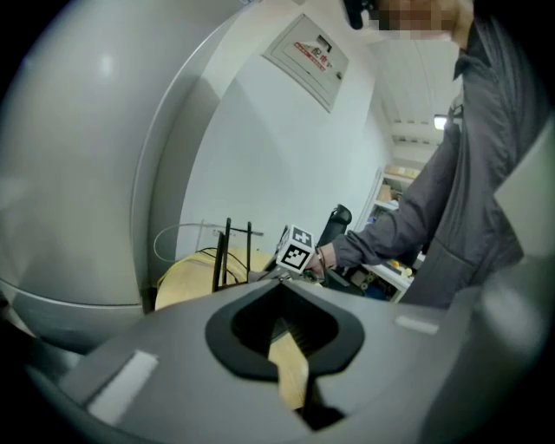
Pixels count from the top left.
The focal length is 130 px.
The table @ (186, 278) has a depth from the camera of 316 millimetres.
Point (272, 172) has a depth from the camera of 587 millimetres.
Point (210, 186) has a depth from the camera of 478 millimetres.
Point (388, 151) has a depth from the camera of 1690 millimetres.
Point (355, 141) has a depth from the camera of 783 millimetres.
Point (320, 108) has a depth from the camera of 568 millimetres.
